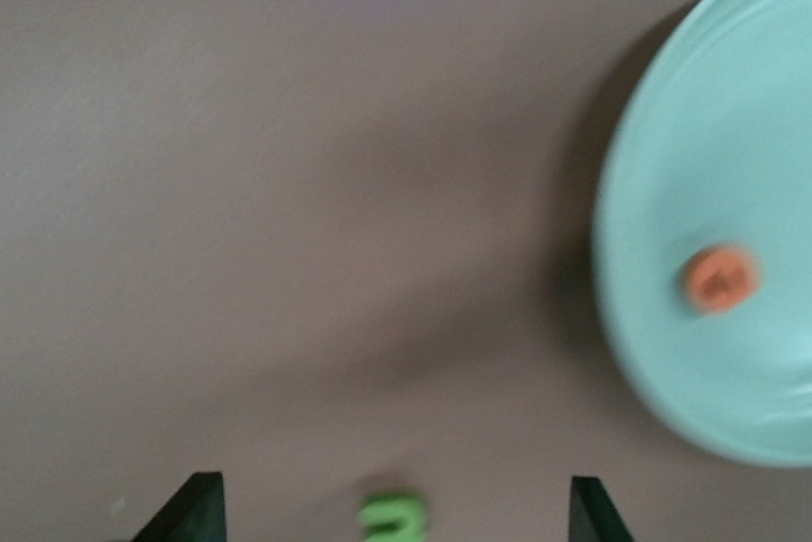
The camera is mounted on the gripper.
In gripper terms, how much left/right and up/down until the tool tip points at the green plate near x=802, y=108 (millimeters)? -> 145 right, 115 up
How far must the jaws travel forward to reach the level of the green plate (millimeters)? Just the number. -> 64
